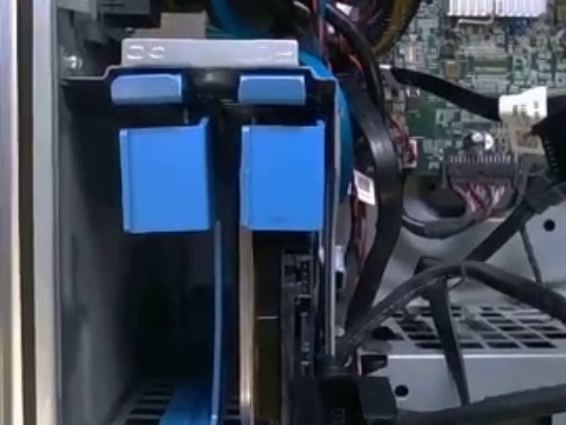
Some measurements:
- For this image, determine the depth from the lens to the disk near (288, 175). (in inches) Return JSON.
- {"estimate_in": 6.5}
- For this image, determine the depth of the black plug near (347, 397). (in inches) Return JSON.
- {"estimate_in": 6.0}
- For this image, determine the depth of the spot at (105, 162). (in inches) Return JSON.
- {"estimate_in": 8.1}
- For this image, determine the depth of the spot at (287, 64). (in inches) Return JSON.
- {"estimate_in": 6.4}
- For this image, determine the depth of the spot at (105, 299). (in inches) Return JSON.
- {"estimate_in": 8.2}
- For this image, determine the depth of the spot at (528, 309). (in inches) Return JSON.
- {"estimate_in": 12.0}
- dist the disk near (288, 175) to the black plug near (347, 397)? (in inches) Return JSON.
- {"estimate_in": 2.2}
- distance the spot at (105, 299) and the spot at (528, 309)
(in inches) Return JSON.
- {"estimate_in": 7.7}
